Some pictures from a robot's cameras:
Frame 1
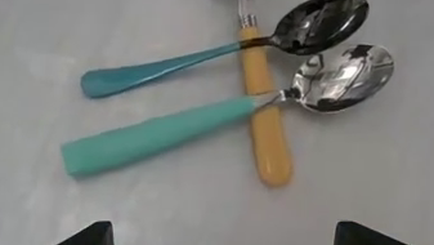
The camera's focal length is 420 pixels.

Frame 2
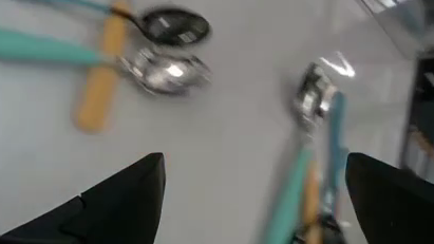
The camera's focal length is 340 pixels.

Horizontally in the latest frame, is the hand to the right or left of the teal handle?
left
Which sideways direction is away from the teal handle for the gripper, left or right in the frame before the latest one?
right
